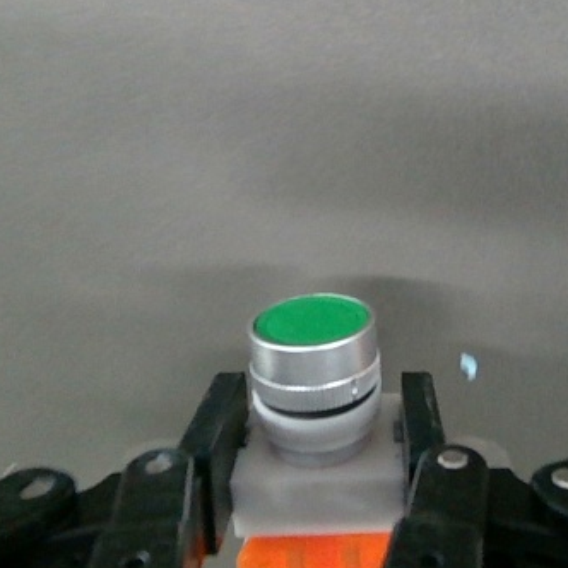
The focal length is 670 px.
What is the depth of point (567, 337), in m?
0.18
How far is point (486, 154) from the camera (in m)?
0.17
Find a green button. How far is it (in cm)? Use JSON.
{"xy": [305, 319], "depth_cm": 13.8}
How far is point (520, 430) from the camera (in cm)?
19.3
